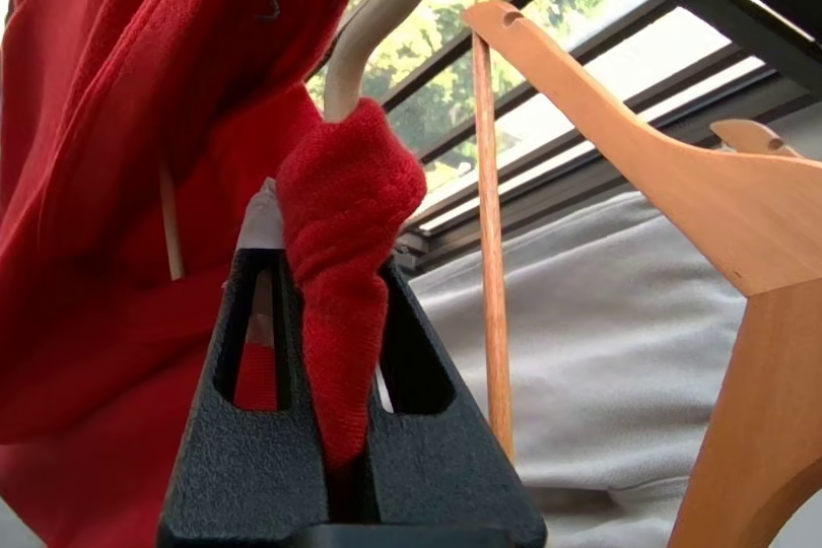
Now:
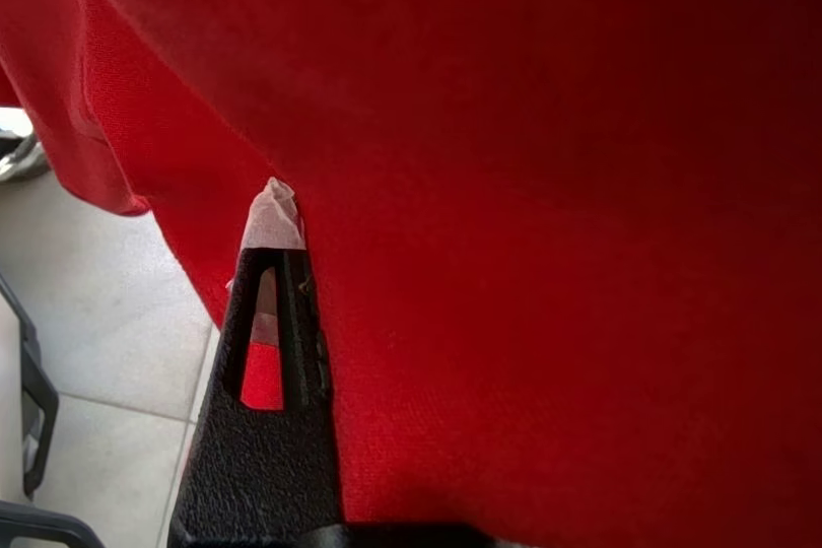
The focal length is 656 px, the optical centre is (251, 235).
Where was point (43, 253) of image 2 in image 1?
out of view
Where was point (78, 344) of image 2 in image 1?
out of view
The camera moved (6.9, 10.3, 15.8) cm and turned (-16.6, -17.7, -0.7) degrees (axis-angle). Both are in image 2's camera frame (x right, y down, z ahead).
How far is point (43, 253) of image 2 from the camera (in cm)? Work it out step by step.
Match in image 1: out of view, so can't triangulate
Estimated depth ≈ 112.5 cm
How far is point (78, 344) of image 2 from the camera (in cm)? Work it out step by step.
Match in image 1: out of view, so can't triangulate
Estimated depth ≈ 113.0 cm
